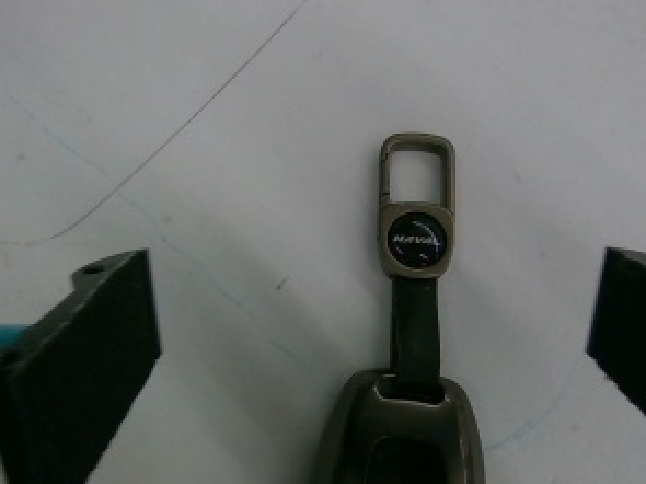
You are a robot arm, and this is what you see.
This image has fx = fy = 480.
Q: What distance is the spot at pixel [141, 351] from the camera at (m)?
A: Looks like 0.088 m.
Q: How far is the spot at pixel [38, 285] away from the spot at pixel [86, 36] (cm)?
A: Best guess: 7.8 cm.
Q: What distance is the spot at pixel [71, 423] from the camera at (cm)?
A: The spot at pixel [71, 423] sits about 6.6 cm away.
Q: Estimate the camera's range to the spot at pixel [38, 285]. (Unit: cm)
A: 13.1 cm, roughly.
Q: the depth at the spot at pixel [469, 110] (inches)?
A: It's roughly 5.6 in from the lens.
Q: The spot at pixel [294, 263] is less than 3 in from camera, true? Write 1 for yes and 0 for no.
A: 0
